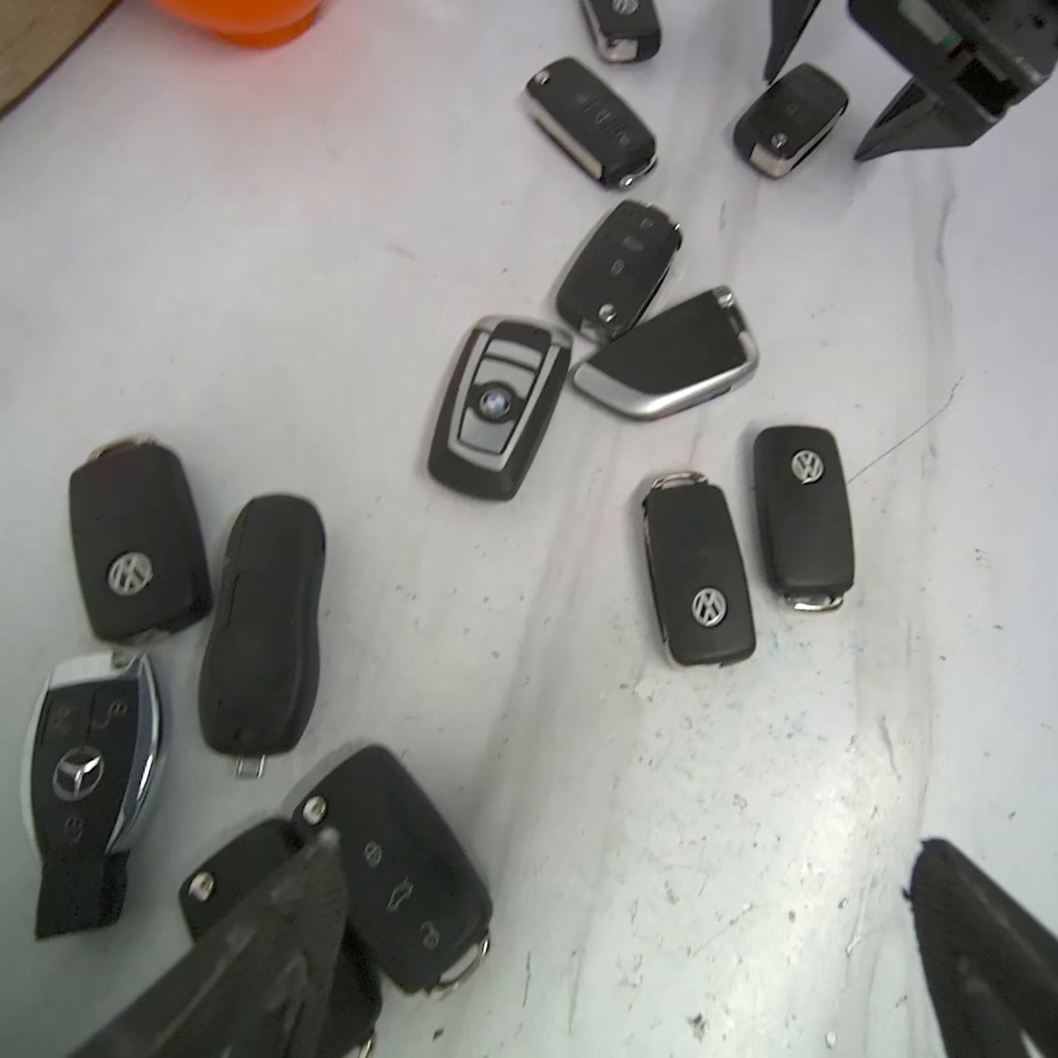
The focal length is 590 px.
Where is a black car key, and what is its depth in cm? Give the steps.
Pixel: (141, 563)
Endpoints: (115, 441), (156, 632)
Apparent size = sqrt((156 - 115)^2 + (632 - 441)^2) = 195 px
True size ≈ 6.4 cm
Distance from the camera = focal length * true size / apparent size = 590 * 6.4 / 195 = 19.4 cm
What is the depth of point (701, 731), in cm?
20.7
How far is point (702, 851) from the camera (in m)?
0.196
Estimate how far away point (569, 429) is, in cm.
23.6
